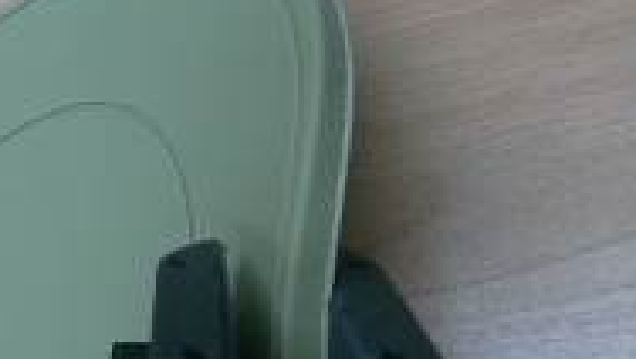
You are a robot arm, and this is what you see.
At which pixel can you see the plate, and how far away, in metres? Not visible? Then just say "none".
(59,259), 0.136m
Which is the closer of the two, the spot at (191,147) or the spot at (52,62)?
The spot at (191,147).
